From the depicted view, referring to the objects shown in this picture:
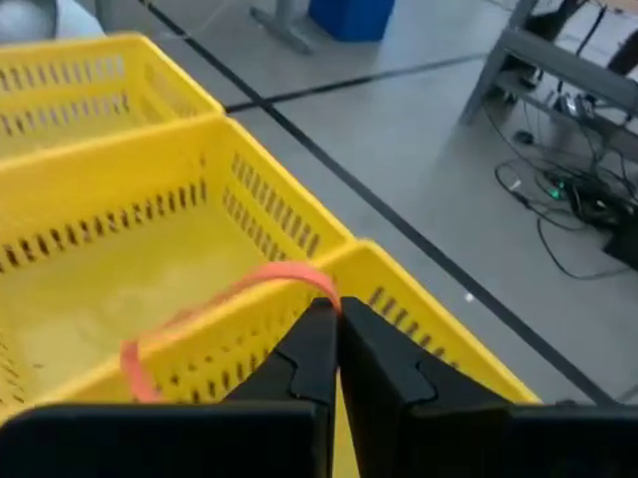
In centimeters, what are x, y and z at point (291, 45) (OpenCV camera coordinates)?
(-18.7, -130.3, 288.7)

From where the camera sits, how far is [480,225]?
6.462ft

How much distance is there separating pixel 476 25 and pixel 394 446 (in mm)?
4510

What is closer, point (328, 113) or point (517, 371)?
point (517, 371)

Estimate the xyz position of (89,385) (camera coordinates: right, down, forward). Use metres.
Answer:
(-0.069, 0.044, 0.125)

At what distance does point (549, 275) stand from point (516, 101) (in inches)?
64.09

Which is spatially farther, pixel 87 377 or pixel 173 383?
pixel 173 383

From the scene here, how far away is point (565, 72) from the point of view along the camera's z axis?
225.6 cm

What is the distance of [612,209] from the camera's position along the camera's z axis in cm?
220.0

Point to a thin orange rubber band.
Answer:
(293,270)

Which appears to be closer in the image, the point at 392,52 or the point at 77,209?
the point at 77,209

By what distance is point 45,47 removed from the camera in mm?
248

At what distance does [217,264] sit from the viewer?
239 mm

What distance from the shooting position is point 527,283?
1763mm

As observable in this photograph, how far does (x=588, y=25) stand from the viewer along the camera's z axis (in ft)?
8.814

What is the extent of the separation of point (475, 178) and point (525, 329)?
892 mm

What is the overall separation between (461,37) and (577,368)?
3.000m

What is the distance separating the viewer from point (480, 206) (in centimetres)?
206.6
